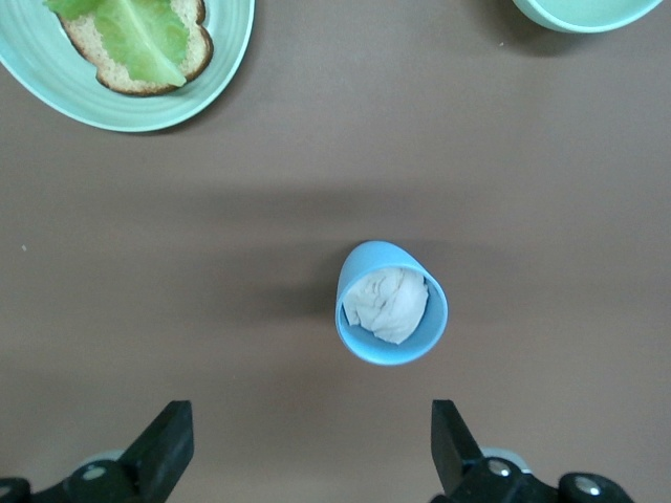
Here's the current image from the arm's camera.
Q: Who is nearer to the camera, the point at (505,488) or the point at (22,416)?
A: point at (505,488)
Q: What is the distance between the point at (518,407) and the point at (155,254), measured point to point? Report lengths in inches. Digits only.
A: 15.9
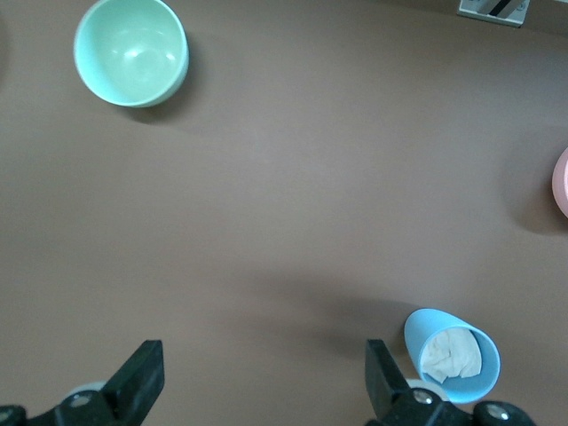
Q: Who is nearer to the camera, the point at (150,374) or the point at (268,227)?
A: point at (150,374)
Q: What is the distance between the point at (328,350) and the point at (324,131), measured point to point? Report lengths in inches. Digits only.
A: 11.1
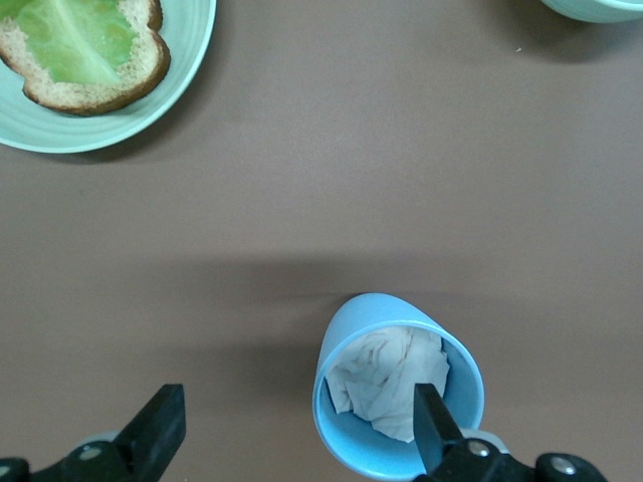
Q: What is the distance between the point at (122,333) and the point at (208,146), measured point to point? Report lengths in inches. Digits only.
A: 5.8
